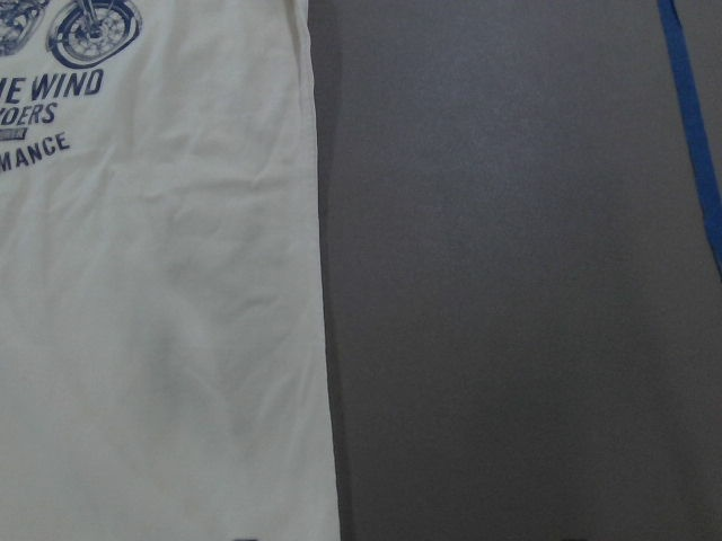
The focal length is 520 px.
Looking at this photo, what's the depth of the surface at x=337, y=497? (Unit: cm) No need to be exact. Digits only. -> 20
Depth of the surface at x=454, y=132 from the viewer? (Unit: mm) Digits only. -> 253
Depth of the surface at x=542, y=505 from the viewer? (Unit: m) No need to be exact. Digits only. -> 0.20
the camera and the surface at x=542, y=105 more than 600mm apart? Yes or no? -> no
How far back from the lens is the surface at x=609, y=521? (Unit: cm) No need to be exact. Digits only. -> 19
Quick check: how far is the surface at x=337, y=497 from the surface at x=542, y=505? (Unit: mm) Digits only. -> 77
